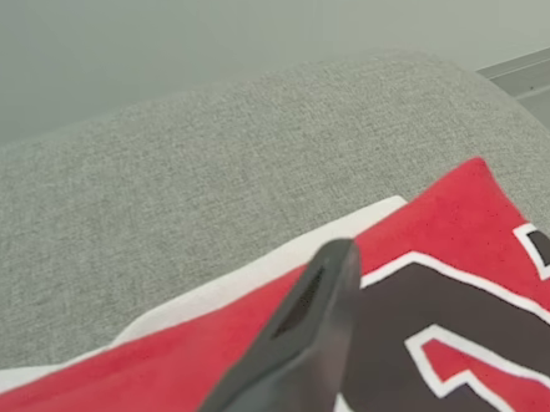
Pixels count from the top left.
Q: Depth-wise, point (x=40, y=310) or point (x=482, y=110): which comes first?
Options: point (x=482, y=110) | point (x=40, y=310)
A: point (x=40, y=310)
Q: Say the depth of point (x=56, y=288).
Options: 24.1cm | 244.6cm | 52.2cm | 113.0cm
A: 24.1cm
Q: Distance of point (x=326, y=69) from the lens?
Options: 77.5cm | 50.2cm | 119.7cm | 32.5cm
A: 32.5cm
Q: How far is point (x=435, y=135) from where the picture was taken?
Options: 55.9cm | 27.7cm
A: 27.7cm
